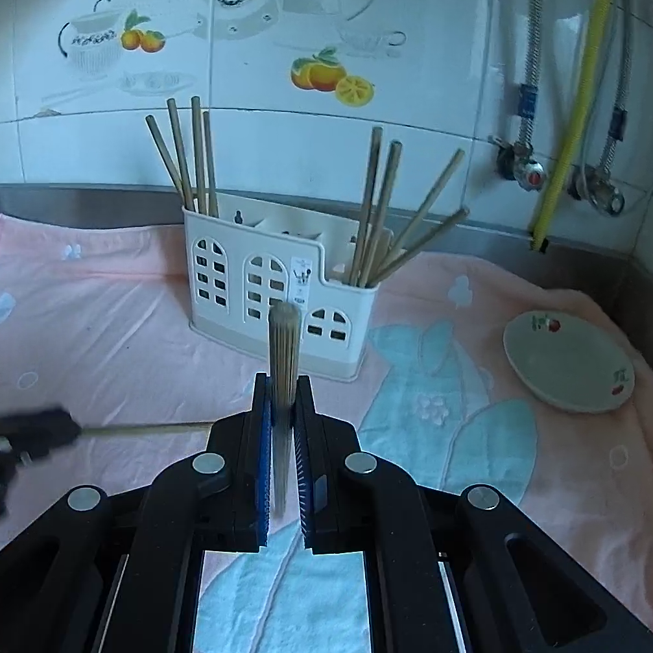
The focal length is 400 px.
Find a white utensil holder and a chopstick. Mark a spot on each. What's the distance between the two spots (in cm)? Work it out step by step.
White utensil holder: pixel (253, 257), depth ≈ 35.3 cm
Chopstick: pixel (347, 280), depth ≈ 34.2 cm
Gap across the image ≈ 8.4 cm
Depth gap = 35.3 - 34.2 = 1.1 cm
Total distance = sqrt(gap across the image^2 + depth gap^2) = sqrt(8.4^2 + 1.1^2) = 8.5 cm
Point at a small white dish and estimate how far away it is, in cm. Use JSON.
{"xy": [574, 368], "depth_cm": 37.4}
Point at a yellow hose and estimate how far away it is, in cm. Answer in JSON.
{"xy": [567, 154], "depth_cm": 38.1}
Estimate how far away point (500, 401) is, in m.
0.357
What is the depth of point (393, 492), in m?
0.067
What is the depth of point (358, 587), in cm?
20.7
